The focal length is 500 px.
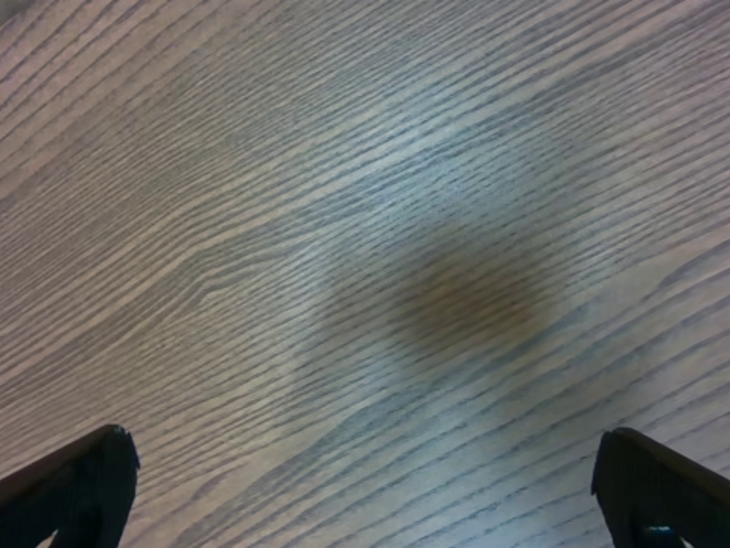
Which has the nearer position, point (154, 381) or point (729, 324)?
point (729, 324)

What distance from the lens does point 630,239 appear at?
0.671 feet

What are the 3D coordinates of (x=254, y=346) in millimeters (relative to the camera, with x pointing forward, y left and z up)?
(239, 53, -35)

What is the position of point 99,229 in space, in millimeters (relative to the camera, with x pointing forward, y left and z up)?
(249, 135, 23)

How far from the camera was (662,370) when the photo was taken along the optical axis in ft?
0.677

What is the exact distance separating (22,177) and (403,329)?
0.698 ft

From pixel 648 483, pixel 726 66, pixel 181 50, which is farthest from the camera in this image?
pixel 181 50

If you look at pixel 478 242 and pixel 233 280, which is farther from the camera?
pixel 233 280

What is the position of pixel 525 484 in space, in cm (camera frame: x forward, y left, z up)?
(22.0, -7.2, -9.4)

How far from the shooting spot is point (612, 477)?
9.0cm

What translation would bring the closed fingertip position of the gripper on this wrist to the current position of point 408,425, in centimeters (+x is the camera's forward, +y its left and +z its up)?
(13.3, -2.0, -3.5)

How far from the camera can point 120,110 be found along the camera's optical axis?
9.53 inches

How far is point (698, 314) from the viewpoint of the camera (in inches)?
7.95

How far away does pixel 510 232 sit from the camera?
21.3 cm

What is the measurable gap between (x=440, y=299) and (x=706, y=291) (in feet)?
0.356

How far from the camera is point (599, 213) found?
0.206 m

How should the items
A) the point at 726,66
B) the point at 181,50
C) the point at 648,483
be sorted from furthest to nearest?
1. the point at 181,50
2. the point at 726,66
3. the point at 648,483

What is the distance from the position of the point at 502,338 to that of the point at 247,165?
0.465 ft

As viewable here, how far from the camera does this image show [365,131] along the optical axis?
0.221m

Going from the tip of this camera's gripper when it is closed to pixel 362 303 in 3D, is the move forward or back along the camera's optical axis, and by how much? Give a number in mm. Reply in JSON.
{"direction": "forward", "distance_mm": 133}

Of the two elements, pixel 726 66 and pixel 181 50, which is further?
pixel 181 50

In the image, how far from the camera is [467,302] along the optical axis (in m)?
0.219

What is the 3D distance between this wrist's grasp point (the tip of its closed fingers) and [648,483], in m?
0.048

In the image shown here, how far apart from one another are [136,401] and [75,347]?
0.044 meters

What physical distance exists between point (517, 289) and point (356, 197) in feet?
0.270

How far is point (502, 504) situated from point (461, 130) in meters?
0.168

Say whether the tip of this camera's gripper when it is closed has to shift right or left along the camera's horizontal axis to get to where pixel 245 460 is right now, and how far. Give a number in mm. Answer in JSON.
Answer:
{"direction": "left", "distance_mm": 59}
